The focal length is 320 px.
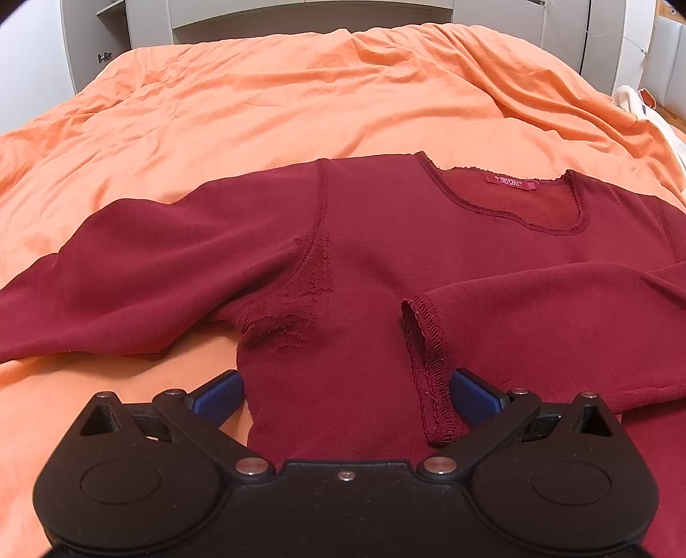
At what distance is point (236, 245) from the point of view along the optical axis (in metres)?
0.20

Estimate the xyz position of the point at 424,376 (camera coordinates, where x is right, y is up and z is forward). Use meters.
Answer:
(0.037, -0.040, 0.155)

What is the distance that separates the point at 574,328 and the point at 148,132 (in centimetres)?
65.3

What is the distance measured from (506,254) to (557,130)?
1.494 feet

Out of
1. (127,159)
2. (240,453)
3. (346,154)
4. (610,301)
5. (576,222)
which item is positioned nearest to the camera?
(240,453)

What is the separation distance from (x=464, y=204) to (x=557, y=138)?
330 millimetres

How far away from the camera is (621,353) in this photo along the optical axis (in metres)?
0.14

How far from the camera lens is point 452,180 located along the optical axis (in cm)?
27.8

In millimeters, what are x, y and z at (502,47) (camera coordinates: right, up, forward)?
(316, 514, 454)

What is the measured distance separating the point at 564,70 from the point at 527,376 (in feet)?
2.27

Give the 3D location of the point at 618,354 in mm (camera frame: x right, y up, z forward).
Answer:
(164, -35, 142)

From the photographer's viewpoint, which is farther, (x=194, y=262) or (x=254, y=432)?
(x=194, y=262)

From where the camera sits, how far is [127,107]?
529mm

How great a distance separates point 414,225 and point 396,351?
10.0cm

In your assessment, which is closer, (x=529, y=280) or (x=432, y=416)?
(x=432, y=416)

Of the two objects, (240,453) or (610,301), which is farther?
(610,301)

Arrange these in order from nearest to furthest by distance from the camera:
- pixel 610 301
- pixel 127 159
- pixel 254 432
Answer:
pixel 254 432 < pixel 610 301 < pixel 127 159

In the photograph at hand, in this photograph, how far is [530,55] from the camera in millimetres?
441

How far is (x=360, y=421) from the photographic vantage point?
0.465 feet

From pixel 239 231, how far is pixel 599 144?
24.31 inches

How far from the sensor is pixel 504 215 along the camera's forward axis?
0.789 ft

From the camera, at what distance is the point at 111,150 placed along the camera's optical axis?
0.39 metres

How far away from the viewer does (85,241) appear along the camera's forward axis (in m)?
0.19
